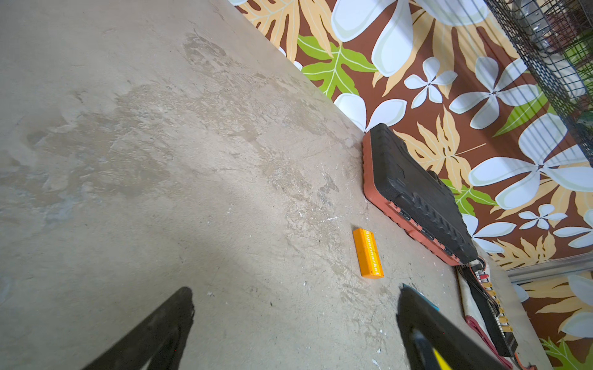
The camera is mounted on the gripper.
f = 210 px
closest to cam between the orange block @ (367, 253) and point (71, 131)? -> point (71, 131)
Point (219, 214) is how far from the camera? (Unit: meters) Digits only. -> 0.191
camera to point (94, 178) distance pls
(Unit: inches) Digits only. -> 5.8
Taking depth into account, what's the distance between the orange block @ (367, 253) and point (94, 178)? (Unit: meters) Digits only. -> 0.282
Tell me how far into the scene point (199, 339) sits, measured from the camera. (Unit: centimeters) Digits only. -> 14.0
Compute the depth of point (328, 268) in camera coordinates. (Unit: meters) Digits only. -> 0.237
